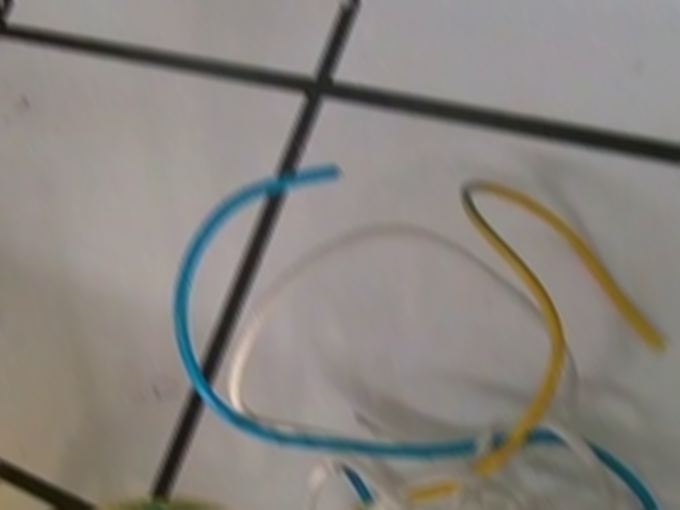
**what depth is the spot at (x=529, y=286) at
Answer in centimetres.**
I'd estimate 17.4 cm.

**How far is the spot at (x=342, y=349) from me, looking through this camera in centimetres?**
Roughly 18.5 cm.

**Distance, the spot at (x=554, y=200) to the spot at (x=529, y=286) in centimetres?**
Close to 1.7 cm.

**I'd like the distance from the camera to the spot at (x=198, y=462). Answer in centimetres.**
I'd say 18.9 cm.

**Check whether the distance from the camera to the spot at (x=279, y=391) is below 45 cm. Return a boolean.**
True

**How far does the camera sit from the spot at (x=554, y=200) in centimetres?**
It's 17.8 cm away.

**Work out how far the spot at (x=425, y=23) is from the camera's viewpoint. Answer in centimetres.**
The camera is 20.1 cm from the spot at (x=425, y=23).

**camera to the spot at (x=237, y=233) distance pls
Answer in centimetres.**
Estimated at 20.2 cm.

